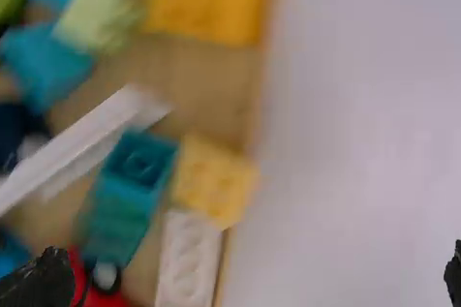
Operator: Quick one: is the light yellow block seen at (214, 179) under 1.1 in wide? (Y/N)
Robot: N
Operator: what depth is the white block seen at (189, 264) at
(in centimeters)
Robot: 21.7 cm.
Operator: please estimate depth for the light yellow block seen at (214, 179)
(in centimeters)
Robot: 19.3 cm or so.
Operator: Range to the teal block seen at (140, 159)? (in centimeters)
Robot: The camera is 20.4 cm from the teal block seen at (140, 159).
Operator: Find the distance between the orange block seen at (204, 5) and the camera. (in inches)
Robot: I'd say 7.5 in.
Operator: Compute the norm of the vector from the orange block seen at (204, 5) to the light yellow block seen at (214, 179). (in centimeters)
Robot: 8.8 cm or so.
